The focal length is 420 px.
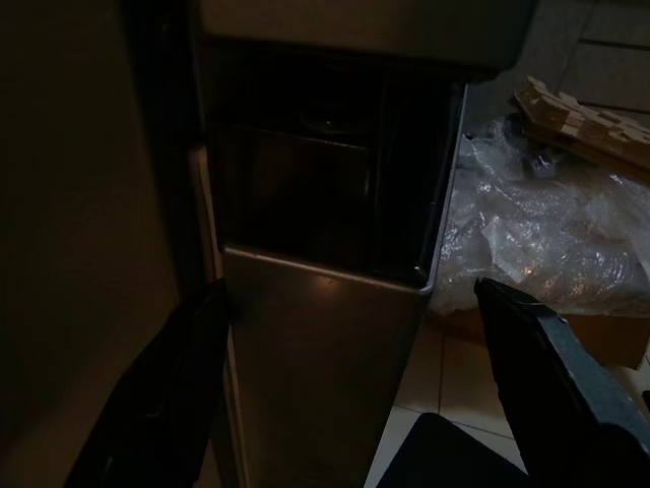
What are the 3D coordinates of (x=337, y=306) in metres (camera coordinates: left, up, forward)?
(-0.001, -0.015, 0.096)

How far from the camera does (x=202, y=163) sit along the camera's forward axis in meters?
0.091

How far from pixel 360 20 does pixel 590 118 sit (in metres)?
1.006

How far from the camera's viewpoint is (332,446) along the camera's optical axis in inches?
5.45

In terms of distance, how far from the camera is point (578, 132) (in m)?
0.854

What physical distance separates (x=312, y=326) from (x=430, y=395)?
1.003 metres

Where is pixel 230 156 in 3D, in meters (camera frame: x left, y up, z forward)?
(0.022, 0.018, 0.088)

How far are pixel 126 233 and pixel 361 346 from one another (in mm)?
65

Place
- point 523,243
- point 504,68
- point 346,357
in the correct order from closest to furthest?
point 504,68 → point 346,357 → point 523,243

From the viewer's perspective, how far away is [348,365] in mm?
109

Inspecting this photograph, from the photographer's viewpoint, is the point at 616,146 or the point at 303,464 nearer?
the point at 303,464

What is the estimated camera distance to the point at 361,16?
60 mm

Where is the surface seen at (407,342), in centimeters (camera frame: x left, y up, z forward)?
(-1.9, -2.5, 10.2)

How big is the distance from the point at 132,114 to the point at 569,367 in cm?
9.4

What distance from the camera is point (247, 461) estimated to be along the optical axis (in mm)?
161

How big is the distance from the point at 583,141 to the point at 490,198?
0.219 m

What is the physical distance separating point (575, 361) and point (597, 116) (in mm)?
1045

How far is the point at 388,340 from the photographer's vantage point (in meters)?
0.101

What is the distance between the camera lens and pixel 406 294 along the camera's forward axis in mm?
92

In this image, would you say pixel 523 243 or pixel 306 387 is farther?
pixel 523 243

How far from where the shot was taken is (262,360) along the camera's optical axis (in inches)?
4.55

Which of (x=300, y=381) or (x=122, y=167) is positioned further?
(x=300, y=381)

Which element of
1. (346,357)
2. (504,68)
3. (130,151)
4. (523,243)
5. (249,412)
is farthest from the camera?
(523,243)
